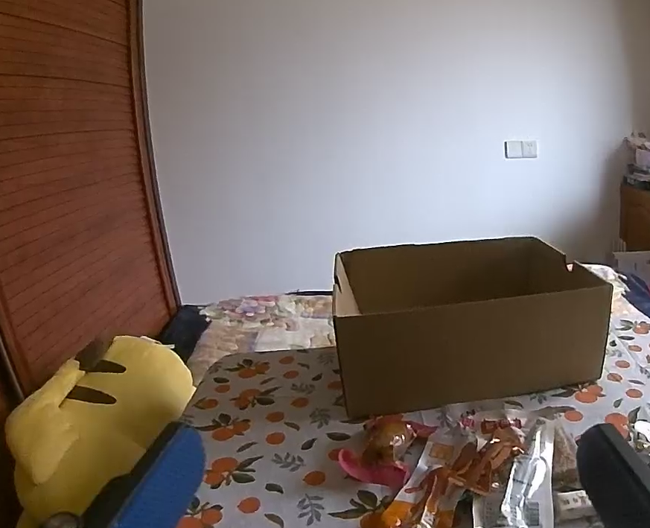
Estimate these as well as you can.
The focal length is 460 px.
Is the distance from the camera to the yellow plush toy at (91,422) smaller than the distance from the camera to point (160,348)?
yes

Is the distance from the camera to point (107,359) smaller than the distance from the camera to the silver packet at (512,508)?
no

Is the distance from the camera to point (242,444) smaller than the distance from the camera to point (338,122)?
yes

